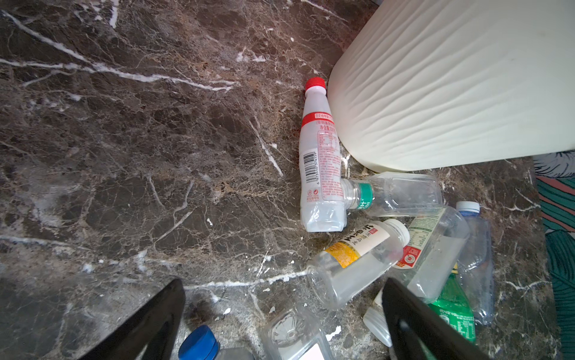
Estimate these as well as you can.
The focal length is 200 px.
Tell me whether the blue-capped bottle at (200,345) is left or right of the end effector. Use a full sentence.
With respect to the fingers, the blue-capped bottle at (200,345) is located on the left.
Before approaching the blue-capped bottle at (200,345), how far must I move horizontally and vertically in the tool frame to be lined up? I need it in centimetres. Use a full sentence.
To line the gripper up with the blue-capped bottle at (200,345) in its own frame, it should move 7.2 centimetres left and 11.8 centimetres down.
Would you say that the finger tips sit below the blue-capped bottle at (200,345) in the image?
Nope.
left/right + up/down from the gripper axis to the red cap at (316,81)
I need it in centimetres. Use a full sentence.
The in-plane displacement from the gripper axis to the red cap at (316,81) amounts to 5.0 centimetres right and 6.8 centimetres up.
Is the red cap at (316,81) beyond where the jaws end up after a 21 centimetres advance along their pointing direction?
Yep.
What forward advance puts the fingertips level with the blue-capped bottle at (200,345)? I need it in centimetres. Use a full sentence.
The forward distance from the fingertips along the tool axis to the blue-capped bottle at (200,345) is 3.3 centimetres.
